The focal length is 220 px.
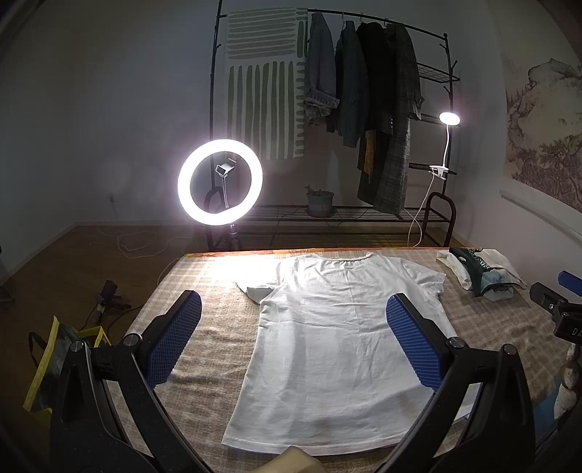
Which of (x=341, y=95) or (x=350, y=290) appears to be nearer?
(x=350, y=290)

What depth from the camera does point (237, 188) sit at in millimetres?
634

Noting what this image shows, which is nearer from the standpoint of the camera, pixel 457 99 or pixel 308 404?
pixel 308 404

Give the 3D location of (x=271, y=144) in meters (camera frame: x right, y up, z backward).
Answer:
(-0.098, 0.429, -1.051)

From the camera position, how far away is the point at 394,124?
0.835 m

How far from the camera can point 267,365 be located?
314 millimetres

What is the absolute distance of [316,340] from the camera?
1.166ft

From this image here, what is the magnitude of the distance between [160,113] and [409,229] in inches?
80.95

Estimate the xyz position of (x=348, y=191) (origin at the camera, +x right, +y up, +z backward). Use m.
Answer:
(0.405, 0.282, -1.557)

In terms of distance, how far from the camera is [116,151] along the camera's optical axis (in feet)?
4.487

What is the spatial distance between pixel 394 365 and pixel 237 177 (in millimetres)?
593

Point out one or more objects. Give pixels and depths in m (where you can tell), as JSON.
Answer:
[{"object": "white T-shirt", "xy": [327, 342], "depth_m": 0.348}, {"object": "clothes rack", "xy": [449, 60]}, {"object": "ring light", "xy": [220, 182]}, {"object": "yellow-edged bag", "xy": [55, 364]}]

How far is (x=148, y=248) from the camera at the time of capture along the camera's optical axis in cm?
129.5

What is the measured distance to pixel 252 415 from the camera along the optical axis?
0.748 feet

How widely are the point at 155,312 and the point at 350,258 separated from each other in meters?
0.529

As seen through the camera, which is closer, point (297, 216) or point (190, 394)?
point (190, 394)

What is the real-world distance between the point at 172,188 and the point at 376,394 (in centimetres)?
171.6

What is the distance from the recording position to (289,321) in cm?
40.1
